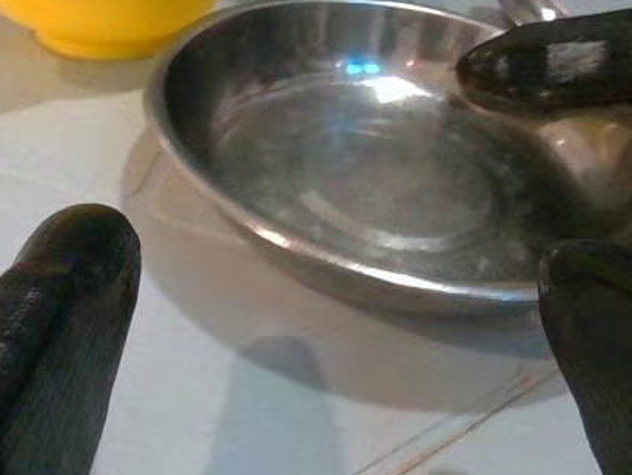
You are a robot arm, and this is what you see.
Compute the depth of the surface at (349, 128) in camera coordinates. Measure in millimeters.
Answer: 224 millimeters.
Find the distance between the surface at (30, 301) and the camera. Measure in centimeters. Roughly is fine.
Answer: Approximately 7 centimeters.
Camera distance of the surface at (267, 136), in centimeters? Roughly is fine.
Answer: 22 centimeters from the camera.
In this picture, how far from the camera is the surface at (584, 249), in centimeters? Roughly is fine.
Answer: It's about 9 centimeters away.
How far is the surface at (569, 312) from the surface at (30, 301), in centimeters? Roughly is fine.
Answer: 7 centimeters or so.
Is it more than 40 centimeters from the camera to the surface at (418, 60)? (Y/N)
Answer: N.
